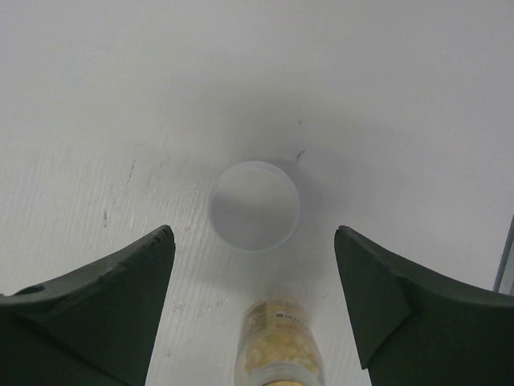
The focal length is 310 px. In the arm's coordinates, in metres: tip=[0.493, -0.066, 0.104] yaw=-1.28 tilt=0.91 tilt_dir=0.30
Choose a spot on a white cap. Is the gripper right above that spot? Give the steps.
White cap: pixel (254, 205)
Spot straight below the gripper: (255, 232)
Error right in the image ≈ 0.001 m
Error up in the image ≈ 0.012 m
Image right, in the arm's axes = (cos(yaw), sin(yaw)) = (cos(-1.28), sin(-1.28)) = (0.287, -0.958)
Image up, in the arm's axes = (-sin(yaw), cos(yaw)) = (0.958, 0.287)
Move = error right × image right + error up × image up = 0.001 × (0.287, -0.958) + 0.012 × (0.958, 0.287) = (0.012, 0.002) m
Goal = tip + move = (0.493, -0.066) + (0.012, 0.002) = (0.505, -0.064) m
Distance to move = √(0.012² + 0.002²) = 0.012 m
Lined up (within 0.02 m)? 0.012 < 0.02, so yes
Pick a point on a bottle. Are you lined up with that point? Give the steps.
Bottle: pixel (281, 350)
Spot straight below the gripper: (255, 232)
Error right in the image ≈ 0.014 m
Error up in the image ≈ -0.062 m
Image right, in the arm's axes = (cos(yaw), sin(yaw)) = (cos(-1.28), sin(-1.28)) = (0.287, -0.958)
Image up, in the arm's axes = (-sin(yaw), cos(yaw)) = (0.958, 0.287)
Move = error right × image right + error up × image up = 0.014 × (0.287, -0.958) + (-0.062) × (0.958, 0.287) = (-0.055, -0.031) m
Goal = tip + move = (0.493, -0.066) + (-0.055, -0.031) = (0.438, -0.097) m
Distance to move = √((-0.055)² + (-0.031)²) = 0.063 m
Lined up (within 0.02 m)? 0.063 ≥ 0.02, so no
